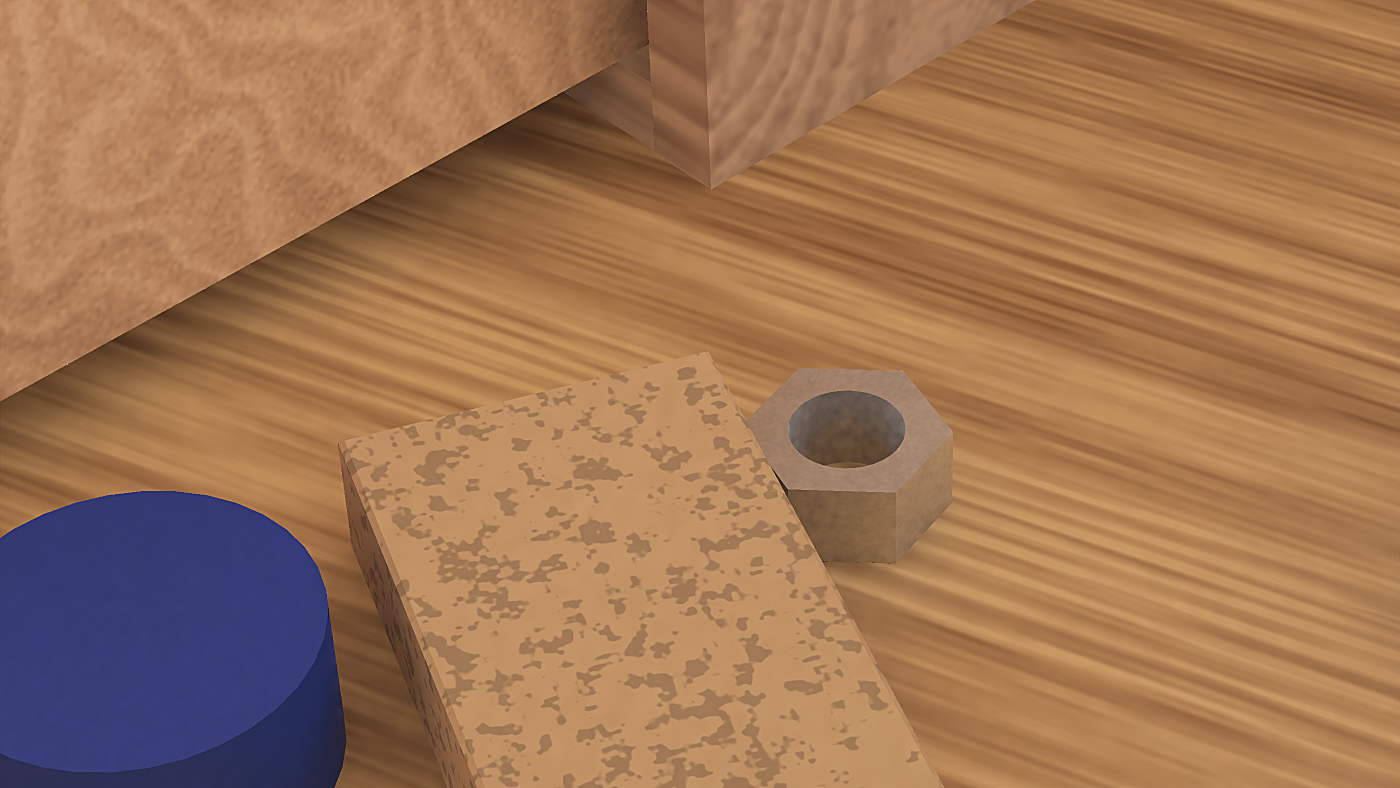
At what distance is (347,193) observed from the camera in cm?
53.6

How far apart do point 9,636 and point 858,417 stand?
0.408ft

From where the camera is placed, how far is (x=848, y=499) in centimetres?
48.6

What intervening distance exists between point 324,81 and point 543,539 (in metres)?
0.09

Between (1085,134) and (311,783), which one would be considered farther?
(1085,134)

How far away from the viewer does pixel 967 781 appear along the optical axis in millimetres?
463

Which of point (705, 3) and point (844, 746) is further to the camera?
point (705, 3)

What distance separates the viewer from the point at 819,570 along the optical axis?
46.3 cm

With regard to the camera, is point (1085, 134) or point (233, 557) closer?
point (233, 557)

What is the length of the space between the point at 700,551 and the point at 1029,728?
0.05 metres

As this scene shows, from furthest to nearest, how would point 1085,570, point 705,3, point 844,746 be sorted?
1. point 705,3
2. point 1085,570
3. point 844,746

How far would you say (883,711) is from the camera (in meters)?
0.44

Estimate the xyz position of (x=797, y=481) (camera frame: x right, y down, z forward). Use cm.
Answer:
(1.3, 1.2, 48.7)

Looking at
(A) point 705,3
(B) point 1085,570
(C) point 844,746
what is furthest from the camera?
(A) point 705,3

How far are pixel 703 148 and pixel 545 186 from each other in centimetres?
2.6

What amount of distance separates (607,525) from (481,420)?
0.092ft

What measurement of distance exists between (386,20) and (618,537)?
9.8 cm

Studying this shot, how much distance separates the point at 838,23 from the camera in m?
0.56

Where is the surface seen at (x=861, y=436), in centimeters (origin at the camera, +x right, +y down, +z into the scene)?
(2.3, 0.6, 50.7)

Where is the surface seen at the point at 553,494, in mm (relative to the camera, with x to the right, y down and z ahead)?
(-20, 13, 476)

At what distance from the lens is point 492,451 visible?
483 mm

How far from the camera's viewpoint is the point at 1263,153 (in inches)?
22.14

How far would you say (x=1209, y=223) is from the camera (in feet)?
1.80
